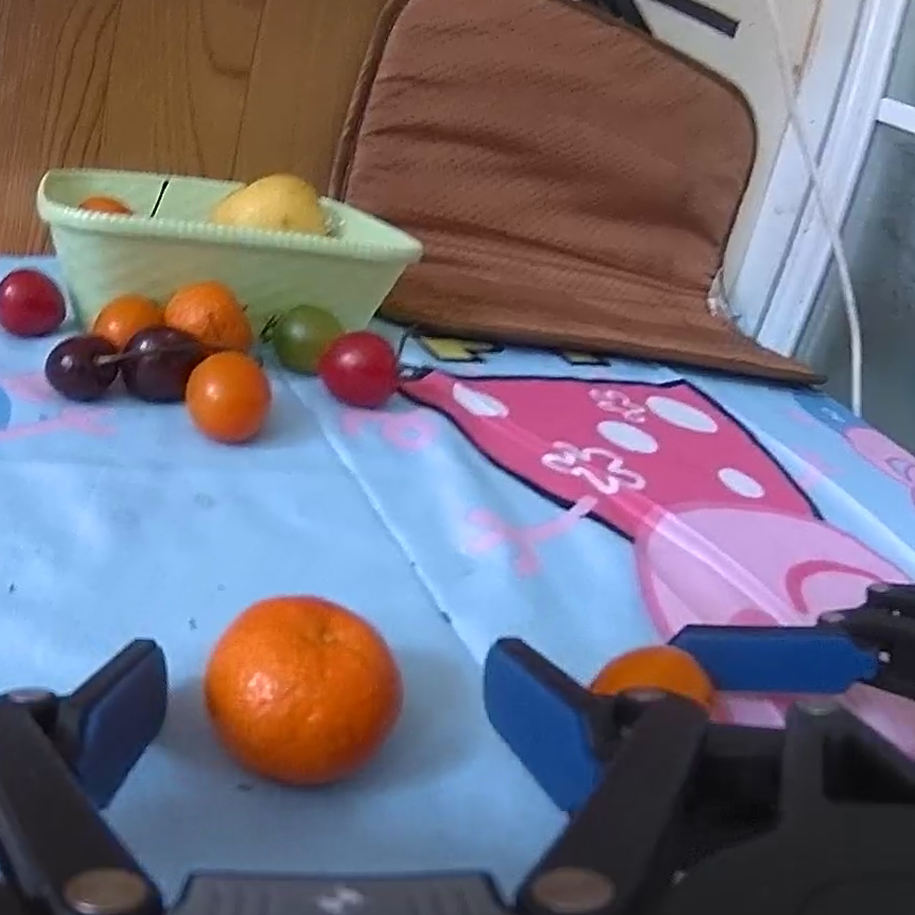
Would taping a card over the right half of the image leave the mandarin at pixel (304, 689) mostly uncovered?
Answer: Yes
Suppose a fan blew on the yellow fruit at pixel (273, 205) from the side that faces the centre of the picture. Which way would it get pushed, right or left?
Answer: Left
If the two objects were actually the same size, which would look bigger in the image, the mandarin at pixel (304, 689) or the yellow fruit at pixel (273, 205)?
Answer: The mandarin
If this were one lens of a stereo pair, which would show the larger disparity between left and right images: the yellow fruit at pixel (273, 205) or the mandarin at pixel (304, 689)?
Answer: The mandarin
